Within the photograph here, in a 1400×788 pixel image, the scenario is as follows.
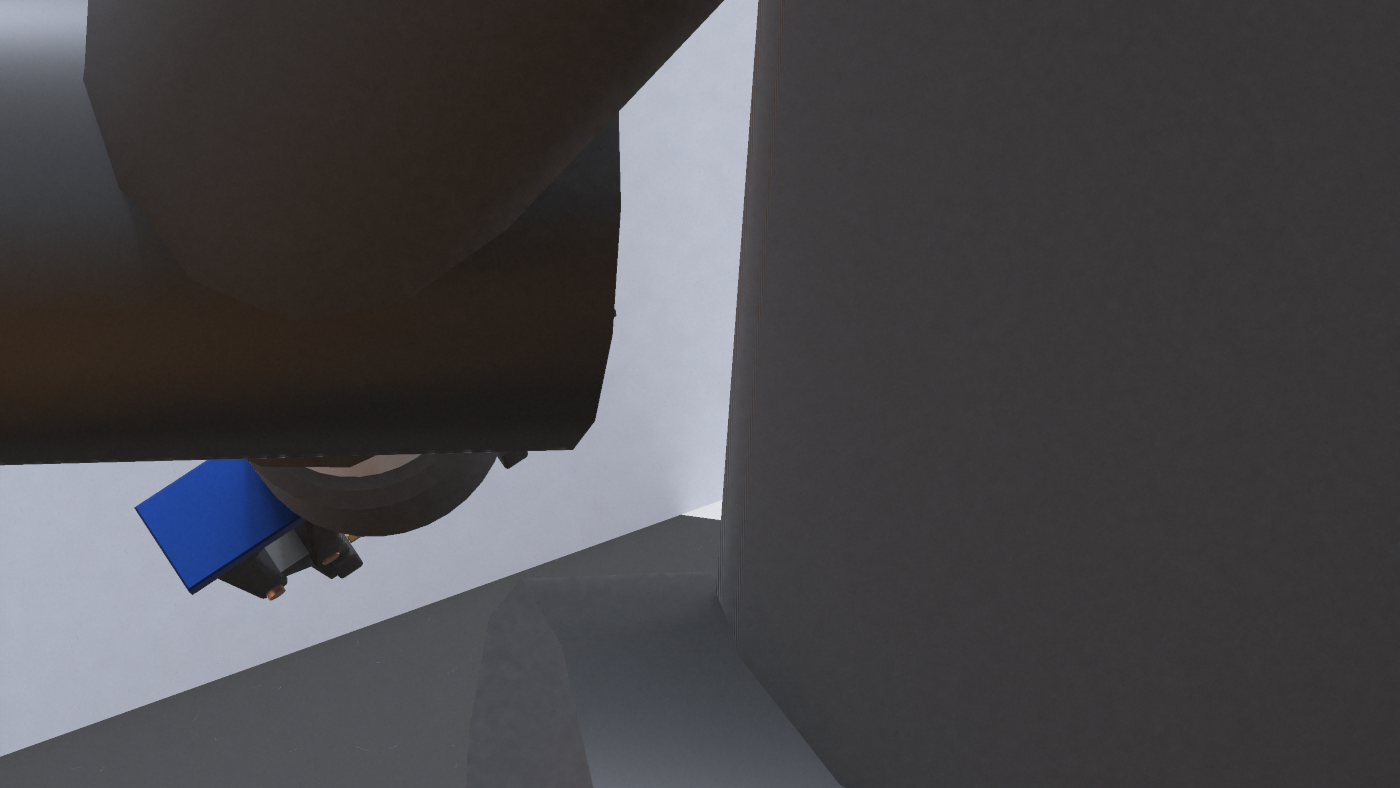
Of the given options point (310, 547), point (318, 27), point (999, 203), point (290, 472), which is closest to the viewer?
point (999, 203)

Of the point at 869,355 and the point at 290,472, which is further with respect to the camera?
the point at 290,472

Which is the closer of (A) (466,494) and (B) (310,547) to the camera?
(A) (466,494)

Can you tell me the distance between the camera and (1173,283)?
0.689 feet

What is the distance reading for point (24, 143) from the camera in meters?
0.419

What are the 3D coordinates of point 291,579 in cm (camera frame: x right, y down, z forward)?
(-57.4, 26.1, 416.9)

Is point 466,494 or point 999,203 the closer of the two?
point 999,203

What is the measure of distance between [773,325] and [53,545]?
3619 millimetres

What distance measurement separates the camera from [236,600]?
4072 mm

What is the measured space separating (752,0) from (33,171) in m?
4.662

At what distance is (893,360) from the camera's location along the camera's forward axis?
0.727 ft

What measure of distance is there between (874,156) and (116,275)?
0.751 feet

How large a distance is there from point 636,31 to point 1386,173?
153 mm

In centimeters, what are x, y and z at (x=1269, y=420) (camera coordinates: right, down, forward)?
(4.1, 0.2, 21.3)

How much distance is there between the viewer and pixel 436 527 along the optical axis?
4448mm

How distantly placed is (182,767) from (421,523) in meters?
3.146

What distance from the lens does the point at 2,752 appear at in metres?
3.721

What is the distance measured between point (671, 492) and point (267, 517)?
14.339 ft

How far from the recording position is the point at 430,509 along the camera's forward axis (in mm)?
624

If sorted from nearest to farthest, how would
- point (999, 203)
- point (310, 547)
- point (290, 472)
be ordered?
point (999, 203) → point (290, 472) → point (310, 547)

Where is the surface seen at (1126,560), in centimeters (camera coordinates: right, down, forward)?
(3.1, 1.2, 21.8)

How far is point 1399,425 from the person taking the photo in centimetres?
21.6

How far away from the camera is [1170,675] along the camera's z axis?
221mm
